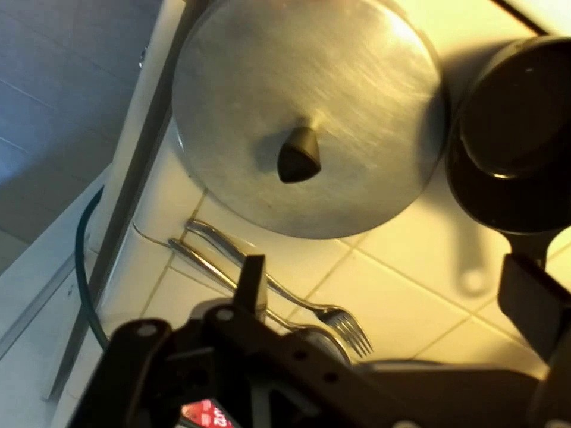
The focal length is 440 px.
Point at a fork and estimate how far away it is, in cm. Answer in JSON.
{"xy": [341, 324], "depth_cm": 36.4}
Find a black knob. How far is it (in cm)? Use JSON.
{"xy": [299, 157], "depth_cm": 21.1}
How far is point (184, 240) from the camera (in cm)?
34.0
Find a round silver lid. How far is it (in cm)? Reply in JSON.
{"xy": [360, 88], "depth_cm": 22.2}
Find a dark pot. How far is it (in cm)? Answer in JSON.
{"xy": [557, 137], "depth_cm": 24.3}
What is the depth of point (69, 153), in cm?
152.4
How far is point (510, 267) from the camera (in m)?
0.15
